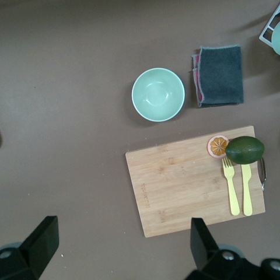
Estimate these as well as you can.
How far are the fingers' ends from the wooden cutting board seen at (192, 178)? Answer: 0.441 m
